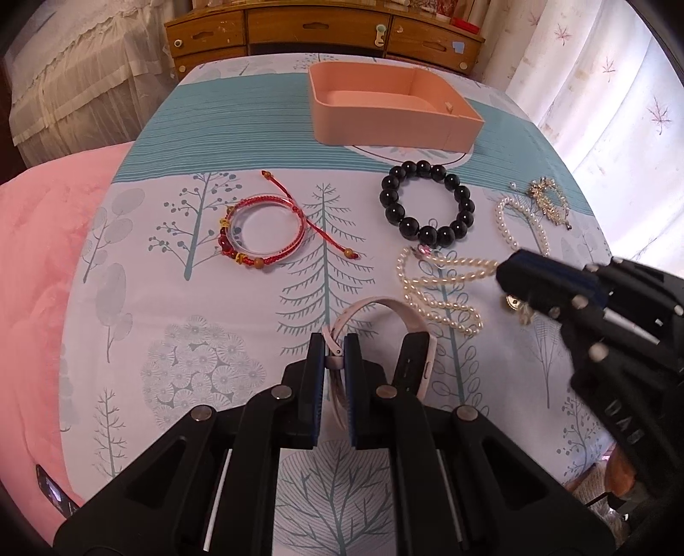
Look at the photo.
ok so the spot at pixel (387, 327) and the spot at pixel (420, 228), which one is further away from the camera in this shot
Tell me briefly.
Looks like the spot at pixel (420, 228).
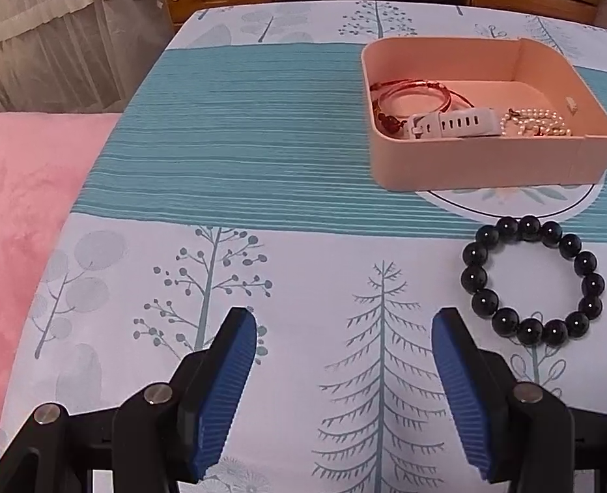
ok so the spot at pixel (121, 415) and the spot at pixel (359, 112), which one is further away from the camera in this shot
Tell me briefly.
Looks like the spot at pixel (359, 112).
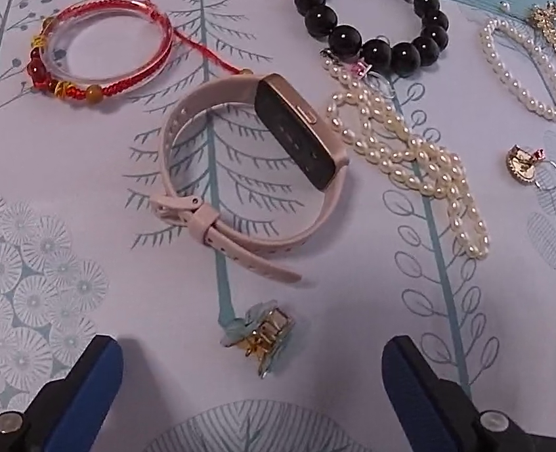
ok so the spot at pixel (462, 367) and the spot at pixel (451, 435), which one is further away from the camera in this shot
Tell me briefly.
Looks like the spot at pixel (462, 367).
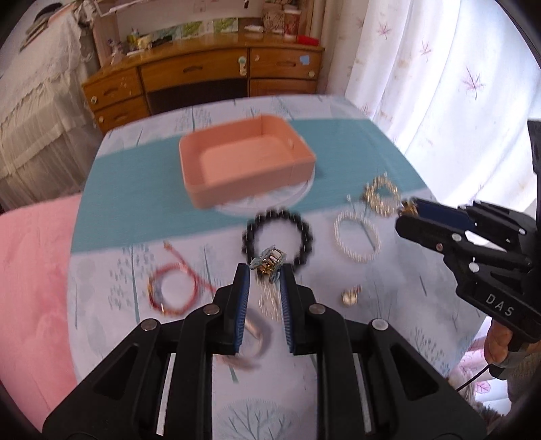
ok so the spot at pixel (392, 281) and the spot at pixel (294, 374), which one is further away from the camera in this shot
Tell me briefly.
Looks like the spot at pixel (392, 281).
